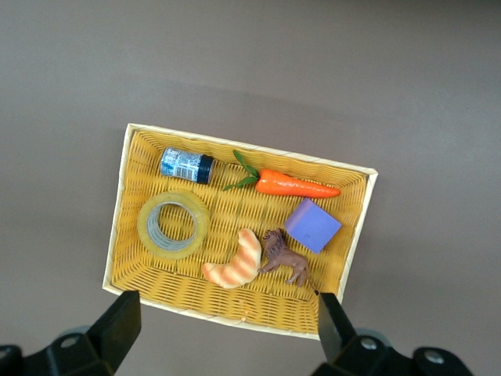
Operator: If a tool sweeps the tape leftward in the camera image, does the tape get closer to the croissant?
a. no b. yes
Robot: a
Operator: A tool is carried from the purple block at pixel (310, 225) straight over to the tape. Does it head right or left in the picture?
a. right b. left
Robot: b
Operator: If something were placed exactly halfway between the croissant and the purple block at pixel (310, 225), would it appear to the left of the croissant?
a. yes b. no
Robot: b
